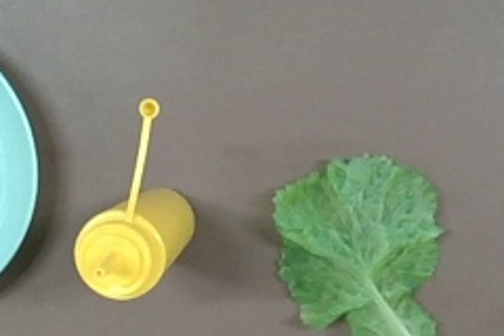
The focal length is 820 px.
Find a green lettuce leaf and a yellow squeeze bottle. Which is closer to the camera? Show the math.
Green lettuce leaf: pixel (355, 223), depth ≈ 54.2 cm
Yellow squeeze bottle: pixel (133, 242), depth ≈ 41.1 cm
Depths: 41.1 < 54.2
Closer: yellow squeeze bottle
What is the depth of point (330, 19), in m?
0.536
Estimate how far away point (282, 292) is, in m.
0.570
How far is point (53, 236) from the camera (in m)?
0.564
